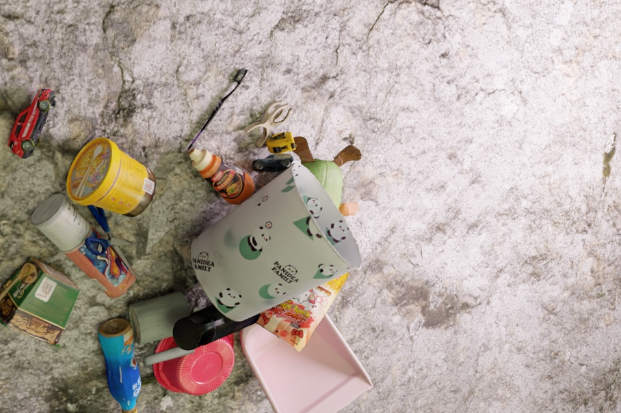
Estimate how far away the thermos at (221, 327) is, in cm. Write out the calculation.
Opposite edges: (178, 347), (258, 313)
Actual span parallel to the image plane ≈ 17.0 cm
Span in the image = √((258 − 178)² + (347 − 313)²) = 87 px
Focal length ≈ 630 px
Distance = focal length × actual span / span in the image = 630 × 17.0 / 87 = 123.1 cm
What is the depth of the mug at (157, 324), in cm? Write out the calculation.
Opposite edges: (154, 297), (172, 359)
Actual span parallel to the image plane ≈ 12.5 cm
Span in the image = √((172 − 154)² + (359 − 297)²) = 65 px
Distance = focal length × actual span / span in the image = 630 × 12.5 / 65 = 121.2 cm
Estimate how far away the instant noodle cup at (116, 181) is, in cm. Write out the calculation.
Opposite edges: (75, 157), (144, 210)
Actual span parallel to the image plane ≈ 15.0 cm
Span in the image = √((144 − 75)² + (210 − 157)²) = 87 px
Distance = focal length × actual span / span in the image = 630 × 15.0 / 87 = 108.6 cm
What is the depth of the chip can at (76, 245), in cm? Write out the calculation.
Opposite edges: (41, 202), (130, 286)
Actual span parallel to the image plane ≈ 21.8 cm
Span in the image = √((130 − 41)² + (286 − 202)²) = 122 px
Distance = focal length × actual span / span in the image = 630 × 21.8 / 122 = 112.6 cm
